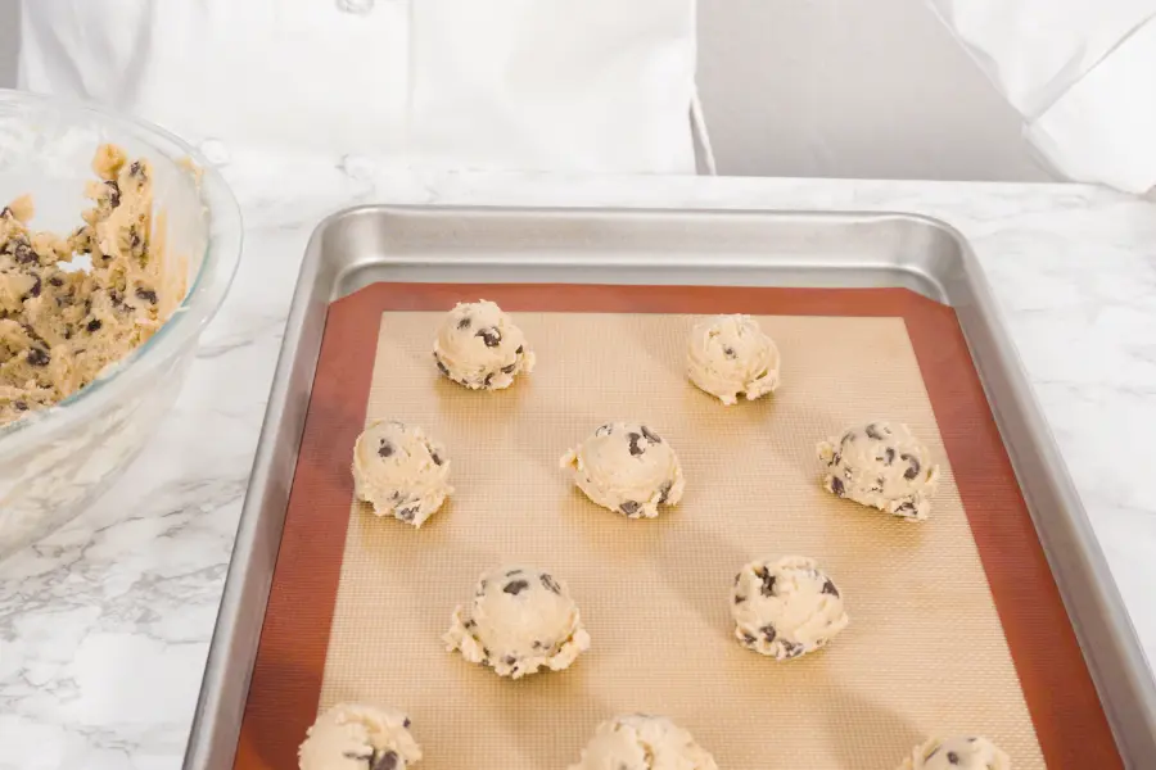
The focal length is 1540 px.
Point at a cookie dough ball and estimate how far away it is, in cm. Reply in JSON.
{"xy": [519, 624], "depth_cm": 53.1}
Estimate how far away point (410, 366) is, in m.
0.65
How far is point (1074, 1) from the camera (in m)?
0.71
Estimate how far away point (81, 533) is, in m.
0.58
